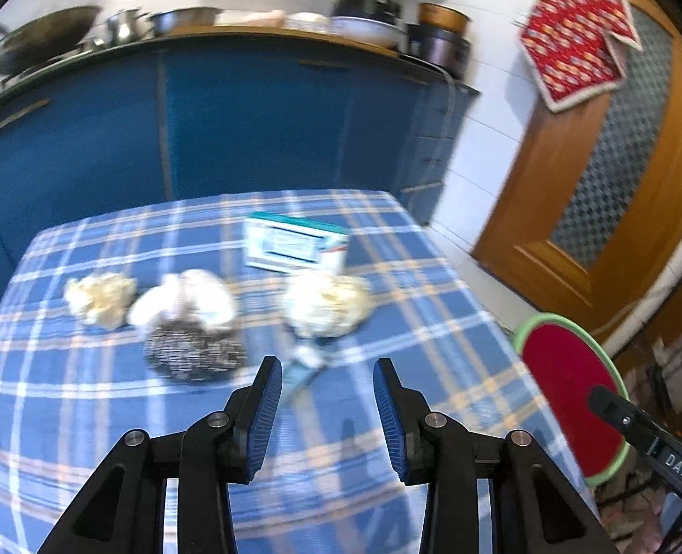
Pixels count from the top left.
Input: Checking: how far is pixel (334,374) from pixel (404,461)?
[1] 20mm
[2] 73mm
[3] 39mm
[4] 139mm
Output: [4] 139mm
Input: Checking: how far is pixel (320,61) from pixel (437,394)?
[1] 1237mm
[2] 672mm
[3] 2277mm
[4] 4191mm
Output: [2] 672mm
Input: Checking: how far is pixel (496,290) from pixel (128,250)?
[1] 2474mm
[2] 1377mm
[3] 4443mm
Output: [2] 1377mm
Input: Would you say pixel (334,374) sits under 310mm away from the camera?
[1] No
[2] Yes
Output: [2] Yes
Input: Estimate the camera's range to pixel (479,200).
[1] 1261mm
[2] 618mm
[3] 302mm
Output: [1] 1261mm
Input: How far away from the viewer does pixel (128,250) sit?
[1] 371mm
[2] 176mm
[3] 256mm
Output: [3] 256mm
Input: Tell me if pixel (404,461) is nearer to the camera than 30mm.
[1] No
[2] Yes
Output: [1] No
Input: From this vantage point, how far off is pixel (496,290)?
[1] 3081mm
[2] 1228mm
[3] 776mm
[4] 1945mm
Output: [2] 1228mm
